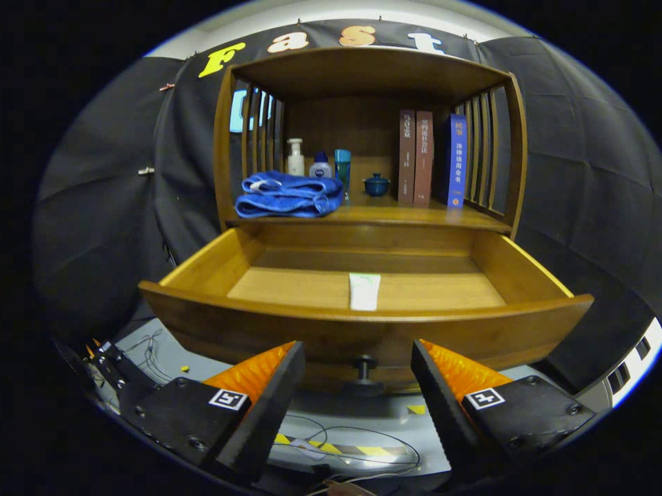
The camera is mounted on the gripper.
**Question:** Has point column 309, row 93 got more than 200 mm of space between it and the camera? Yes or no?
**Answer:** Yes

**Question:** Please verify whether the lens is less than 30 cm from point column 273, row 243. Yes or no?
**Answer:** No

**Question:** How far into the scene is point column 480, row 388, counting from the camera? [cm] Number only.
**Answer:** 6.2

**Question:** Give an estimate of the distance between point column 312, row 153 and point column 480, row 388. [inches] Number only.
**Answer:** 28.9

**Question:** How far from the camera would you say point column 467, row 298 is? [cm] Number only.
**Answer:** 32.7

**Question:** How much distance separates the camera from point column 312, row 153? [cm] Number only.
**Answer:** 65.5

